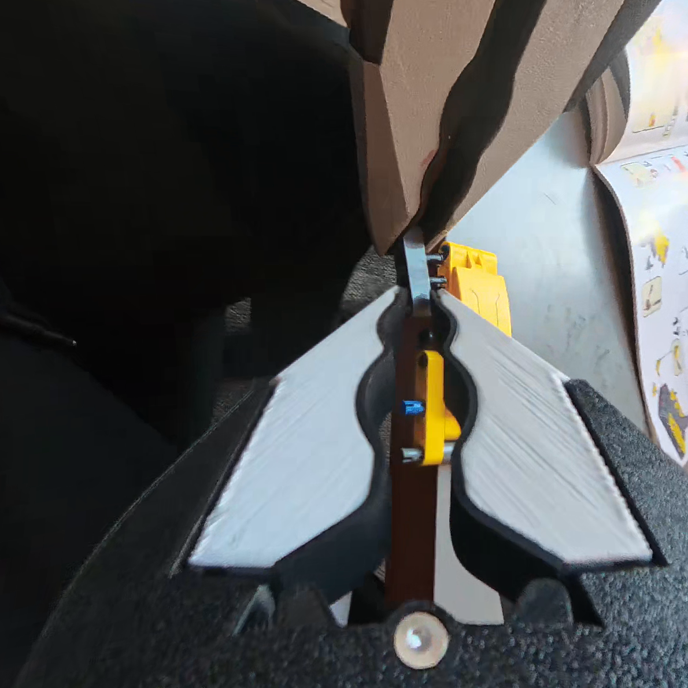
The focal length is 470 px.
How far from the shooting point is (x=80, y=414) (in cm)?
21.6

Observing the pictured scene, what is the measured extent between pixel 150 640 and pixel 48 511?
16.2cm

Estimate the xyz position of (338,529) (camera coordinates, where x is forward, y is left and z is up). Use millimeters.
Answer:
(68, 0, -27)

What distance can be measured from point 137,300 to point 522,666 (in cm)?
26.0

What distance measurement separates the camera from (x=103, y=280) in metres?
0.246

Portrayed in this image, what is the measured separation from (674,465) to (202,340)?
33.7 centimetres

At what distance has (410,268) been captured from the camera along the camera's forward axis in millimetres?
149

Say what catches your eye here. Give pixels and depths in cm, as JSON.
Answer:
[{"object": "yellow assembly", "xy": [479, 292], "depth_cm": 16.0}, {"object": "grey beam", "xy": [417, 267], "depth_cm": 15.0}]

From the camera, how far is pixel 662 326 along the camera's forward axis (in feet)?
0.776

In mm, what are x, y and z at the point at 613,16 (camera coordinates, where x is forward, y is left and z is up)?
(110, -70, 85)

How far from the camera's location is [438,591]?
0.540 feet

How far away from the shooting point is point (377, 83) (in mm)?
110

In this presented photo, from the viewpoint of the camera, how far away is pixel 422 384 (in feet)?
0.511

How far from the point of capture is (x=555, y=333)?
20.0 centimetres
